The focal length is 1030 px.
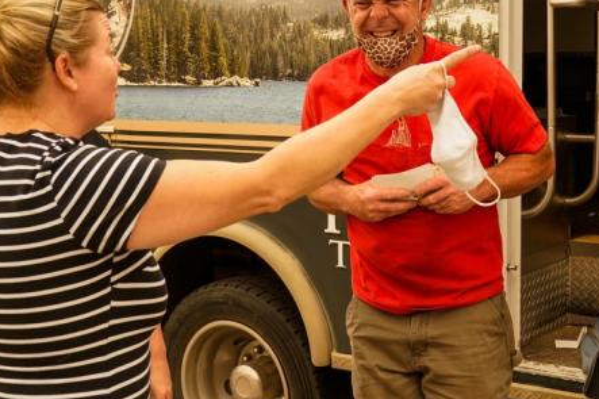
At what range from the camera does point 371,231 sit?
2.81m

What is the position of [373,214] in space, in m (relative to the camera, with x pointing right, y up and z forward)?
(0.20, -0.04, 2.71)

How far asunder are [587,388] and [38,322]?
187 cm

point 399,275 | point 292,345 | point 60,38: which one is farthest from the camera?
point 292,345

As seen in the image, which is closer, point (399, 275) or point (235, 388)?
point (399, 275)

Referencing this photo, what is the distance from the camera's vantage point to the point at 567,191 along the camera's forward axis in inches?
171

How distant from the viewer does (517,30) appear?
312 cm

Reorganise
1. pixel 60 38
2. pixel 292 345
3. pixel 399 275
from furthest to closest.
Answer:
pixel 292 345 > pixel 399 275 > pixel 60 38

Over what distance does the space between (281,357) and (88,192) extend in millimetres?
2319

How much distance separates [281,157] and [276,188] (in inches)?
2.0

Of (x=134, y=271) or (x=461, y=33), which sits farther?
(x=461, y=33)

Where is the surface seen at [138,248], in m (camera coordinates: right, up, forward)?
(-0.26, -0.08, 1.72)

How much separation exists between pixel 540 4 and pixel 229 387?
3.05 m

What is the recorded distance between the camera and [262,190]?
1.68 meters

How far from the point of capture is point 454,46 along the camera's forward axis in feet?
10.3

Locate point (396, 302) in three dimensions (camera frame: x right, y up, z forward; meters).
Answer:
(0.26, -0.28, 2.78)

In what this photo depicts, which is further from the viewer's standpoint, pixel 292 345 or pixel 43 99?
pixel 292 345

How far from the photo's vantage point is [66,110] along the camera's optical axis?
182 centimetres

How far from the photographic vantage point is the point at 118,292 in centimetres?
176

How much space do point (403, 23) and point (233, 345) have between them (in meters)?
1.88

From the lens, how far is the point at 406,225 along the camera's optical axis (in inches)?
108

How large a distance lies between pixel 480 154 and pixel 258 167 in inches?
49.2

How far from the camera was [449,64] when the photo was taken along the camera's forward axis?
2034 mm
